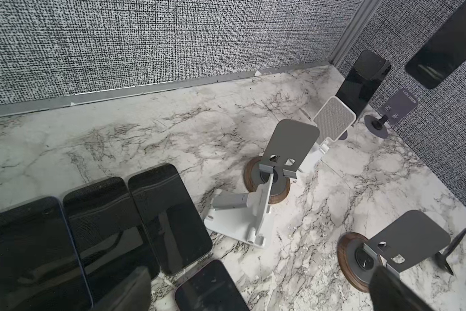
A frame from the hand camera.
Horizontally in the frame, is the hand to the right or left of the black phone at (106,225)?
right
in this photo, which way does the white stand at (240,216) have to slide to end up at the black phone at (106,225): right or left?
left
